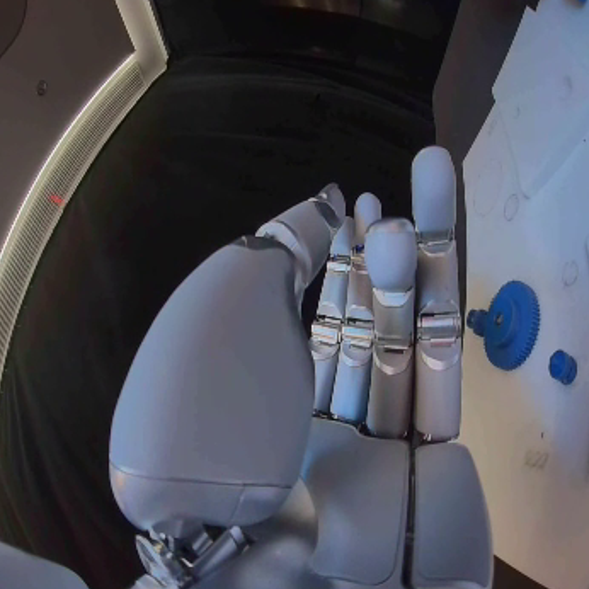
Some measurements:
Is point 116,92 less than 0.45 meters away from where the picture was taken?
Nope.
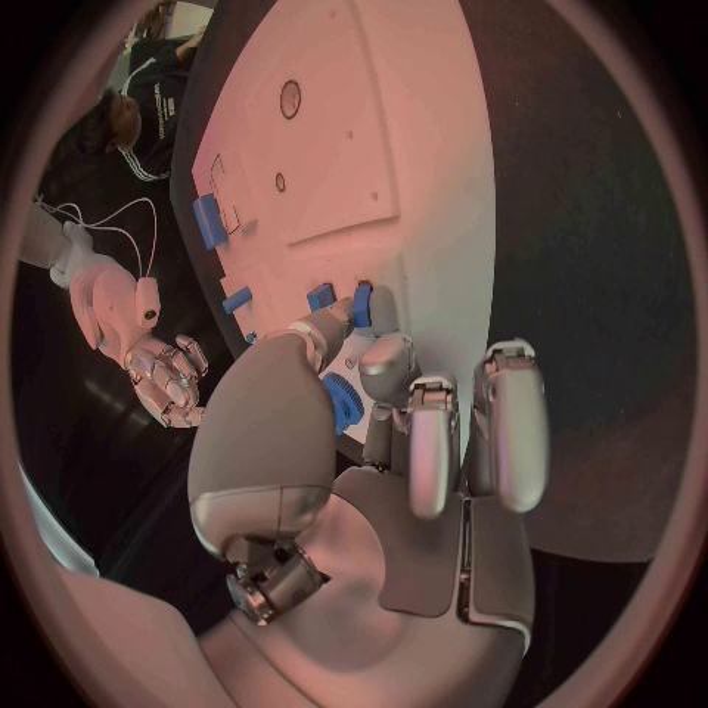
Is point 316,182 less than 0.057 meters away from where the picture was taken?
Nope.
